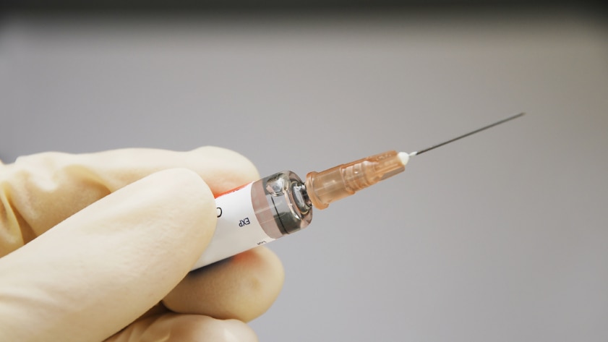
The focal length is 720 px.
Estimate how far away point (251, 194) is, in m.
0.150
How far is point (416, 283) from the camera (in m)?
0.196
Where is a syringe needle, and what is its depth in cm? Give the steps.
Pixel: (467, 134)
Edges: (409, 155), (525, 113)
Size in pixels = sqrt((525 - 409)**2 + (155 - 113)**2) = 123 px
True size ~ 2.5 cm
Distance from the camera = focal length * true size / size in pixels = 720 * 2.5 / 123 = 14.6 cm
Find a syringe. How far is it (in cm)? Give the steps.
Pixel: (296, 199)
Edges: (192, 269), (522, 113)
Size in pixels = sqrt((522 - 192)**2 + (269 - 113)**2) = 365 px
True size ~ 7.6 cm
Distance from the camera = focal length * true size / size in pixels = 720 * 7.6 / 365 = 15.0 cm
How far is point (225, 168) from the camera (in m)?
0.166
